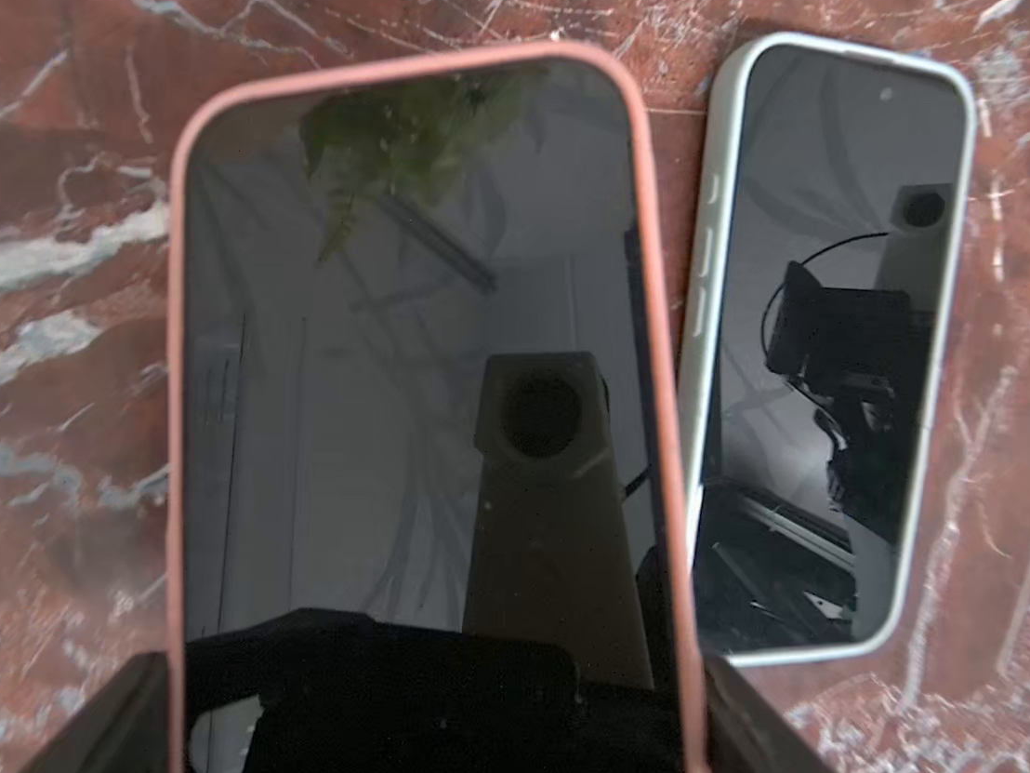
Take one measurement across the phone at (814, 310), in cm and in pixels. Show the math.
Physical size ≈ 15.2 cm
Endpoints: (766, 664), (852, 43)
Apparent size = sqrt((852 - 766)^2 + (664 - 43)^2) = 627 px
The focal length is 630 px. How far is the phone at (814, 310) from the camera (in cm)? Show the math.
Depth = focal length * physical size / apparent size = 630 * 15.2 / 627 = 15.3 cm
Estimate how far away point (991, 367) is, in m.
0.19
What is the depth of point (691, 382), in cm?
15.4
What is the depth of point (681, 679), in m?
0.08
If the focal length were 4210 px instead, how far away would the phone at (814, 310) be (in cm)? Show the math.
Depth = focal length * physical size / apparent size = 4210 * 15.2 / 627 = 102.1 cm
